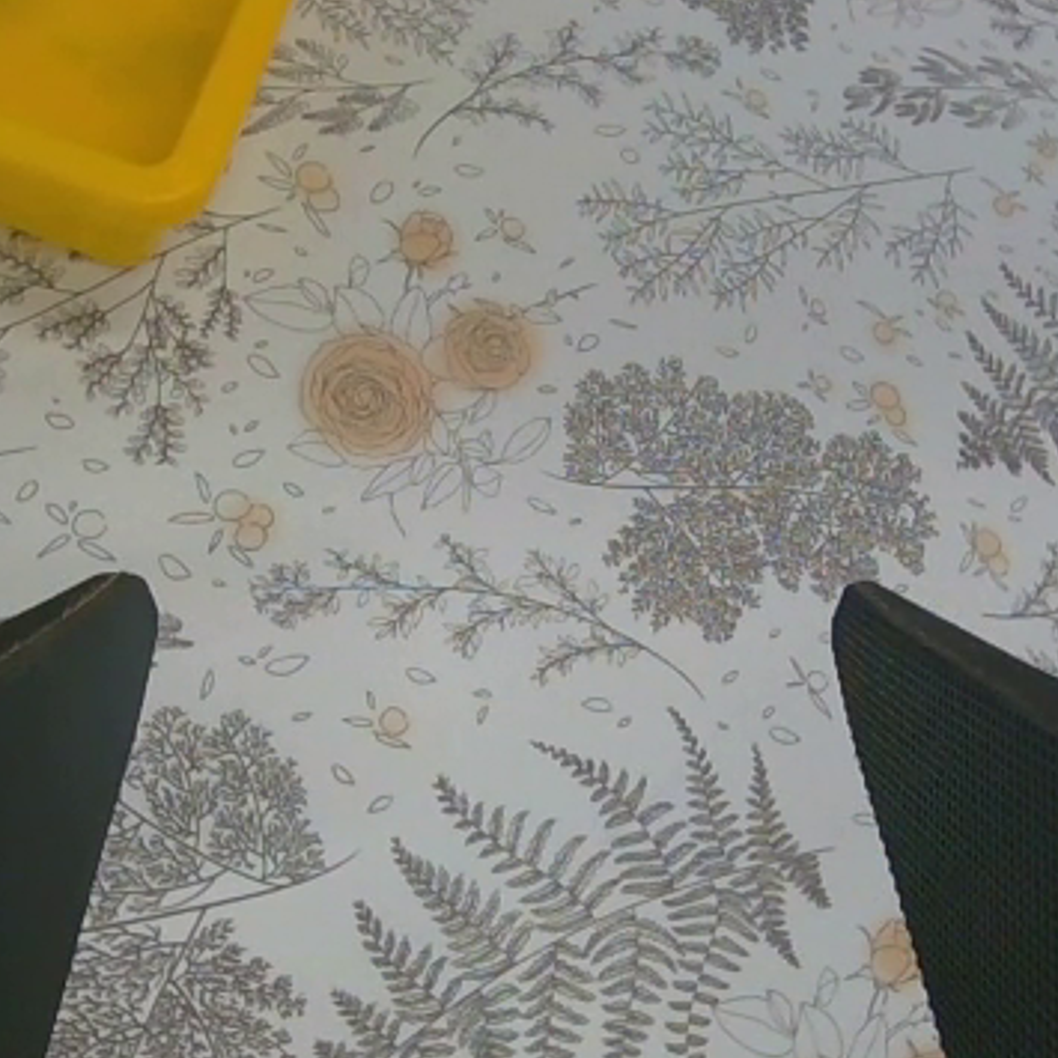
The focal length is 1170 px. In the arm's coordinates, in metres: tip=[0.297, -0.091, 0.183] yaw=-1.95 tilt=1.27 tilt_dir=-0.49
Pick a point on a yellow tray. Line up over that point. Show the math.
Yellow tray: at (64, 99)
Where the gripper would land: (277, 766)
Gap right in the picture ≈ -0.076 m
Gap up in the picture ≈ 0.183 m
Picture right, in the arm's axes = (cos(yaw), sin(yaw)) = (cos(-1.95), sin(-1.95)) = (-0.370, -0.929)
Picture up, in the arm's axes = (-sin(yaw), cos(yaw)) = (0.929, -0.370)
Move = gap right × picture right + gap up × picture up = -0.076 × (-0.370, -0.929) + 0.183 × (0.929, -0.370) = (0.198, 0.003) m
Target = tip + move = (0.297, -0.091) + (0.198, 0.003) = (0.495, -0.088) m
Distance to move = √(0.198² + 0.003²) = 0.198 m
Already lined up (within 0.02 m)? 0.198 ≥ 0.02, so no
